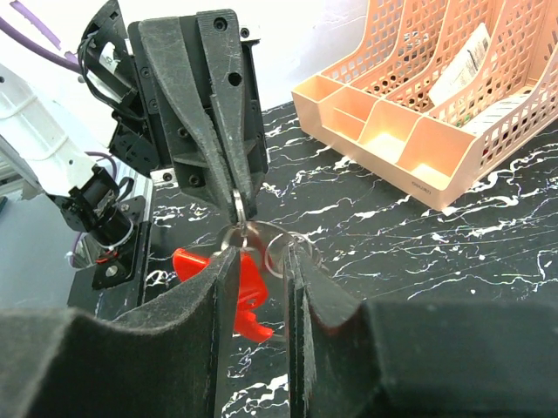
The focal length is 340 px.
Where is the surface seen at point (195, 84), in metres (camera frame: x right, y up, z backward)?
(-0.046, 0.069, -0.186)

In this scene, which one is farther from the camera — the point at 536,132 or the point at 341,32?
the point at 341,32

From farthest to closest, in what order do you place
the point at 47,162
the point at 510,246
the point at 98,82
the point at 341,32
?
the point at 341,32, the point at 47,162, the point at 510,246, the point at 98,82

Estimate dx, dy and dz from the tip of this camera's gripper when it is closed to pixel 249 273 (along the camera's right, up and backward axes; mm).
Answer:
(-6, -12, -10)

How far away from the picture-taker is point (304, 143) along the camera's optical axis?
2.123 ft

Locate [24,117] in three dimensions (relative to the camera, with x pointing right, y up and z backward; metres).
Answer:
(-0.306, 0.114, -0.407)

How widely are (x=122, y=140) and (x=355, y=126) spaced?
0.37 m

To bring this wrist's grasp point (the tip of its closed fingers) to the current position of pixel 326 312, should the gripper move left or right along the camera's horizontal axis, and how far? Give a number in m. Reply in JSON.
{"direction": "right", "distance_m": 0.018}

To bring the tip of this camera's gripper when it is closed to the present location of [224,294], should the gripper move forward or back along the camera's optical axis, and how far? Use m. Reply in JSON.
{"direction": "back", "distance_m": 0.048}

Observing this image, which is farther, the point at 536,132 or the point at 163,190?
the point at 163,190

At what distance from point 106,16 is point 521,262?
467mm

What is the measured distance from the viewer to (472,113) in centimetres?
53.8

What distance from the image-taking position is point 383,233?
463 millimetres

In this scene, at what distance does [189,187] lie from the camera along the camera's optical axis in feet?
0.70

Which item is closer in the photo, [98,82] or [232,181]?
[232,181]

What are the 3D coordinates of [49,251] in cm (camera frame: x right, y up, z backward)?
(-43.1, -7.3, -63.5)

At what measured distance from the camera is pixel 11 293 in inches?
22.99

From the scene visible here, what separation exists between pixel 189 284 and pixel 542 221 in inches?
18.44

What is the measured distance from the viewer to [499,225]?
1.394ft

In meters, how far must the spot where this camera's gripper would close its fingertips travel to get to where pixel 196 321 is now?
0.08

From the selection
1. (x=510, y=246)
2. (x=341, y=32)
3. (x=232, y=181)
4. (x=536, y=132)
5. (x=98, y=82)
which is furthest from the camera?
(x=341, y=32)

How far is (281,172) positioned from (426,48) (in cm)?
36.0

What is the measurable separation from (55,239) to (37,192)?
0.702 ft

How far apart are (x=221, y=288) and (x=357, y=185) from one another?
1.523 feet

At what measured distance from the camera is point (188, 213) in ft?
1.96

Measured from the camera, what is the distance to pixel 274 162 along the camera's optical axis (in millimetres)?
632

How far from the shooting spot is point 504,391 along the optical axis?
0.096ft
